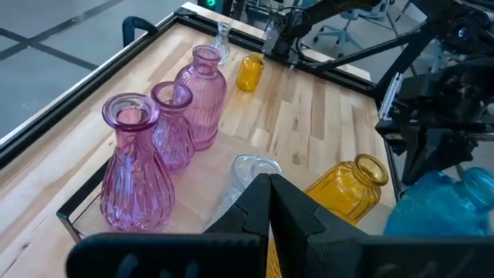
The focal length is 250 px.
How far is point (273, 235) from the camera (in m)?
0.09
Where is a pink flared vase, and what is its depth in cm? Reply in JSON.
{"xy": [170, 93], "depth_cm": 23.3}
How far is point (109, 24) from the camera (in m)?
2.25
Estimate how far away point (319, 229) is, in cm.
6.0
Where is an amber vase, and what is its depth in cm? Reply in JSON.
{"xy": [345, 190], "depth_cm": 24.2}
